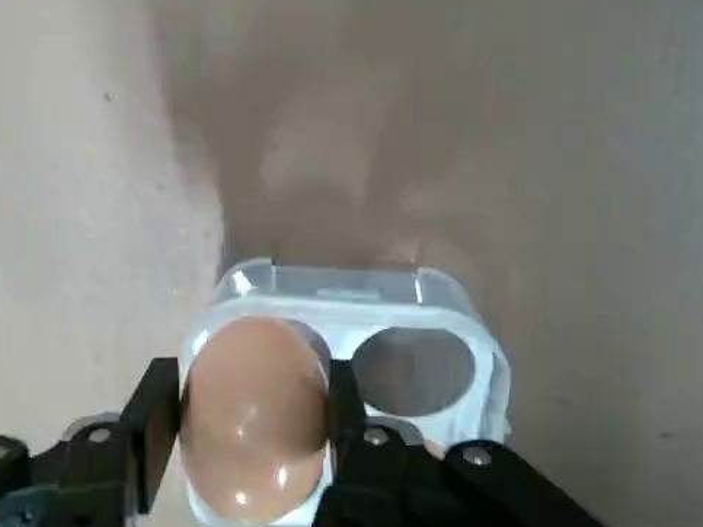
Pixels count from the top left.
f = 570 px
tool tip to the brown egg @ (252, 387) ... 1.8 centimeters.
